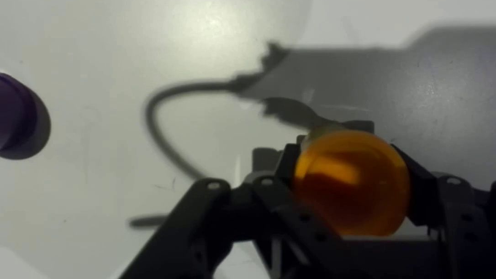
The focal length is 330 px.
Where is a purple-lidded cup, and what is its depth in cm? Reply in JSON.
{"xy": [10, 106], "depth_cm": 17.8}
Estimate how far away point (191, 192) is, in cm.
11.5
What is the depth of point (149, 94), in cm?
19.1
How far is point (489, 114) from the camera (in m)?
0.193
